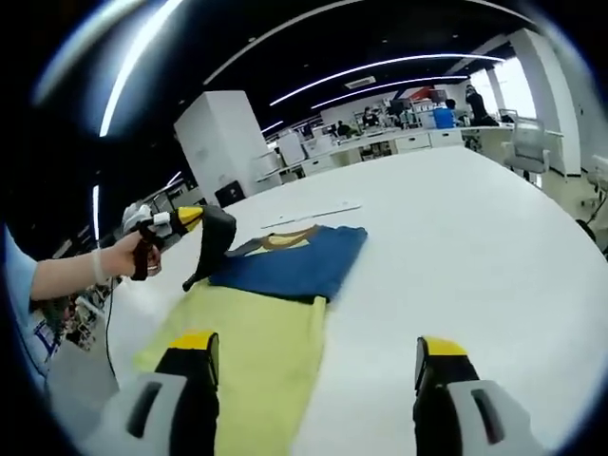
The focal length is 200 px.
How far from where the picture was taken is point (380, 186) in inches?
19.80

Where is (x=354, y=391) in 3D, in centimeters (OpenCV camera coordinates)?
(3.2, 11.5, 12.2)

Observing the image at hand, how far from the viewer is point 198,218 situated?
12.18 inches

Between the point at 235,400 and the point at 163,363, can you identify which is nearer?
the point at 163,363

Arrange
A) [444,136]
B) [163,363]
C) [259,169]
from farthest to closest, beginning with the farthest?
[259,169] → [444,136] → [163,363]

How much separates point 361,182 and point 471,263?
47.5 centimetres

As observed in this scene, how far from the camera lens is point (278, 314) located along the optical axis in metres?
0.225

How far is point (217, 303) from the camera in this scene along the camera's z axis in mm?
295

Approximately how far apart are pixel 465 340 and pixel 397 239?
0.595 ft

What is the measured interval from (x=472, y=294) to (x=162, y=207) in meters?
6.429

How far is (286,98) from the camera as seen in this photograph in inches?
156.89

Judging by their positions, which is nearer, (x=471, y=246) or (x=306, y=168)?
(x=471, y=246)

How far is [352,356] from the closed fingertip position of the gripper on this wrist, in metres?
0.054

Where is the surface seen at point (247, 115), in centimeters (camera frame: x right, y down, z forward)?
(-110.1, -211.7, 269.7)

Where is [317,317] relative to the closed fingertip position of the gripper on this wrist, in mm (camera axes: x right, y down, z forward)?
(-7, 21, 69)

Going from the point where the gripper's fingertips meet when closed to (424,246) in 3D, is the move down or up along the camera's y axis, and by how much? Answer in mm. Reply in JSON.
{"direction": "up", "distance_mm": 51}

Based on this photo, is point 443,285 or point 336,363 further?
point 443,285

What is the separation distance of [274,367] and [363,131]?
17.955 ft

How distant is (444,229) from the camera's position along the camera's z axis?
0.816ft

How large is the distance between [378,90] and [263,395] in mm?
6759

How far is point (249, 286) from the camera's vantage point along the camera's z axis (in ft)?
0.979

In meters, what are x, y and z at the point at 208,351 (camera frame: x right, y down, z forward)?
(-0.050, 0.051, 0.075)

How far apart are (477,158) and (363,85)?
5.914 m

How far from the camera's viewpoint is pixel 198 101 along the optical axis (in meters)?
2.070

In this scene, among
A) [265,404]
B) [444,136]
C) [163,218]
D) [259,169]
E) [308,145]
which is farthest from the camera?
[259,169]

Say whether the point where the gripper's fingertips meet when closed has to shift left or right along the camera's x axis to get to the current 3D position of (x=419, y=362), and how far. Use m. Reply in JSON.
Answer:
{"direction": "right", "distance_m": 0.044}

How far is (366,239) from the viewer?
30.7 cm
